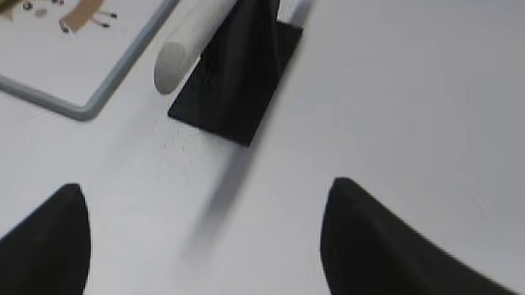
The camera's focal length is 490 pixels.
Prompt: Does the end effector have to travel left to line up with the cutting board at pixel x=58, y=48? Write 1 for yes and 0 for no.
Response: 1

Prompt: How far is the cutting board beyond where the jaws currently end, along the gripper axis?
Response: 13.8 inches

